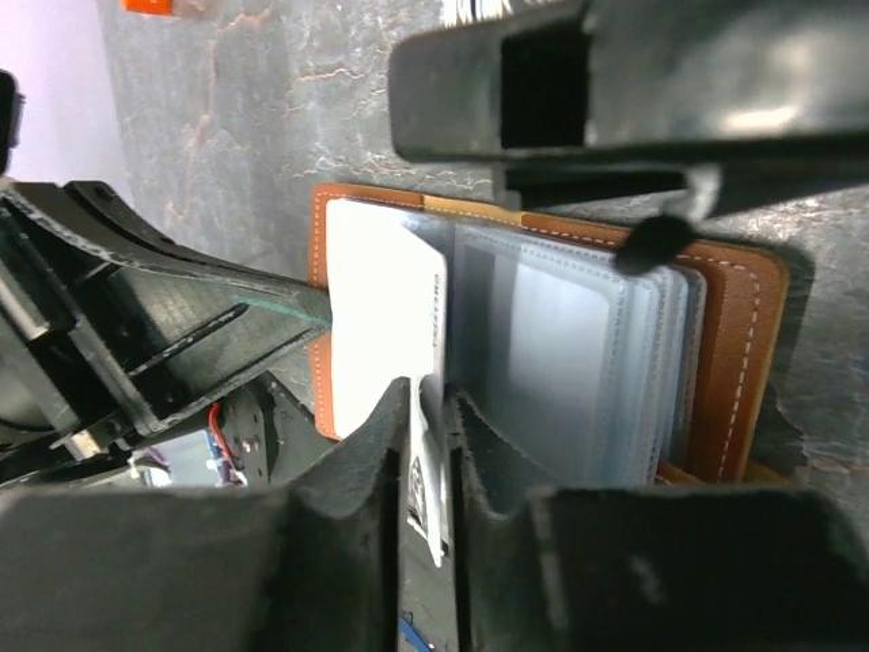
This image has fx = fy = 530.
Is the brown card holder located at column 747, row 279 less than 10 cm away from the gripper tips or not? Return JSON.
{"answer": true}
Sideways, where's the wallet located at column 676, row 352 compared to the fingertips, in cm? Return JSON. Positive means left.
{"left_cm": -4.8}
